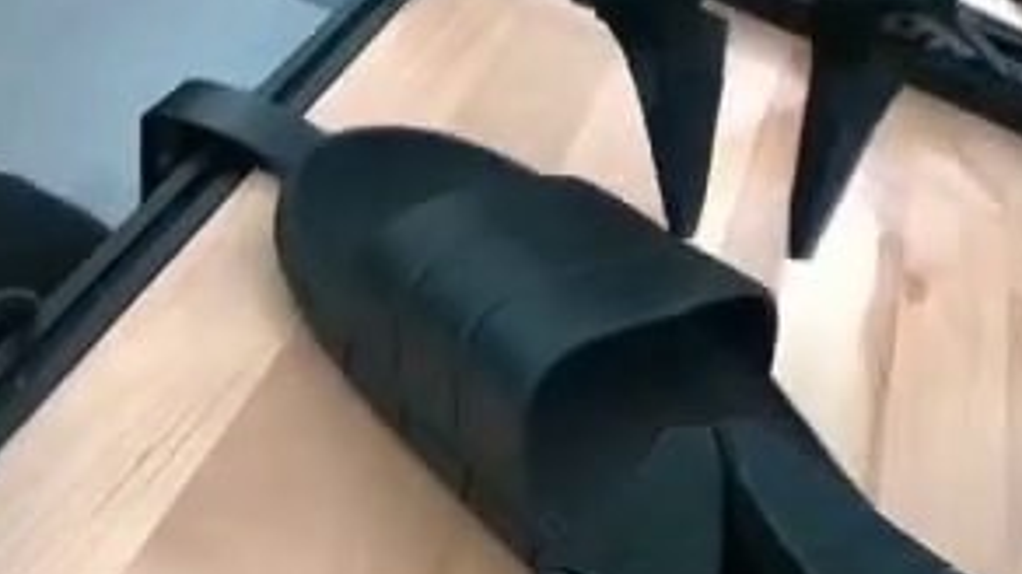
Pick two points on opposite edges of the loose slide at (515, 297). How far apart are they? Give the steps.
True span: about 8.8 cm
Edges: (386, 422), (616, 201)
Apparent span = sqrt((616 - 386)^2 + (422 - 201)^2) = 319 px
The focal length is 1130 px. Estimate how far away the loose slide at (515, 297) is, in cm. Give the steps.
Distance from the camera = focal length * true span / apparent span = 1130 * 8.8 / 319 = 31.2 cm
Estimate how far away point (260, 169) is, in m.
0.370
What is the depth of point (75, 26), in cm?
168.2
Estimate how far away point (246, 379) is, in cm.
31.5
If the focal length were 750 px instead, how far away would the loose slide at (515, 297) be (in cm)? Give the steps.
Distance from the camera = focal length * true span / apparent span = 750 * 8.8 / 319 = 20.7 cm
